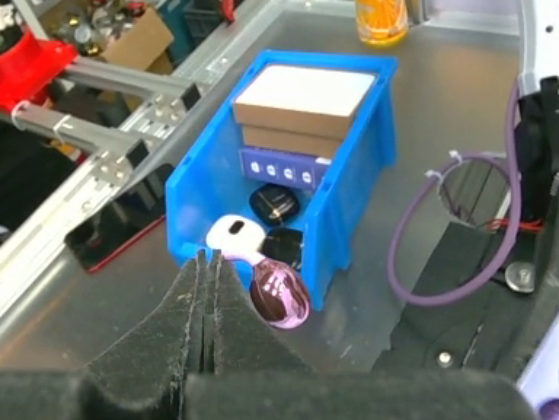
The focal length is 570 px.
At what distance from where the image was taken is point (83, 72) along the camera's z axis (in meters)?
0.86

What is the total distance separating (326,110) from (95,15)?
173.3 centimetres

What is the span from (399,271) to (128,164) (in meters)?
0.36

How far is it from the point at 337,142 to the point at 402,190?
0.10m

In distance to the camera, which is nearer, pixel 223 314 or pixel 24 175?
pixel 223 314

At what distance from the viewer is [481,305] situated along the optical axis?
1.608ft

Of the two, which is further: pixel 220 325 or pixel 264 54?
pixel 264 54

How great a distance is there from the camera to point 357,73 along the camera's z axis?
0.56m

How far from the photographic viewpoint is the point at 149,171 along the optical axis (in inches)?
27.70

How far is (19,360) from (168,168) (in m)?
0.27

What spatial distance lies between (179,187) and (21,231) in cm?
28.6

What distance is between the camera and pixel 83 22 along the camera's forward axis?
6.445 feet

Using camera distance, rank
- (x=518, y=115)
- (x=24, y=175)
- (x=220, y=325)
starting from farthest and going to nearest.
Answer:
(x=24, y=175)
(x=518, y=115)
(x=220, y=325)

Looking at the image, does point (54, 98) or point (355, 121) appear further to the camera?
point (54, 98)

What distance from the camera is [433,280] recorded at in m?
0.52

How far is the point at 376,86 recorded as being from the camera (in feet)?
1.76

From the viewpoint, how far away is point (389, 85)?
1.795 ft

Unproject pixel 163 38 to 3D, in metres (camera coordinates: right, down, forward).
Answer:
(-0.417, -0.616, 2.017)

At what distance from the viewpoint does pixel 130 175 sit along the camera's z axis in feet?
2.31

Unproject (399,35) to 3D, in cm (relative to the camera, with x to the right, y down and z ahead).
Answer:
(15.4, -22.5, 74.6)

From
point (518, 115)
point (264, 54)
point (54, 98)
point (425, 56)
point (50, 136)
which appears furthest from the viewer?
point (54, 98)

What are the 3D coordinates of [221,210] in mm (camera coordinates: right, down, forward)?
(-59, 0, 584)

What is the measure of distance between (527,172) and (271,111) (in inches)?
9.00
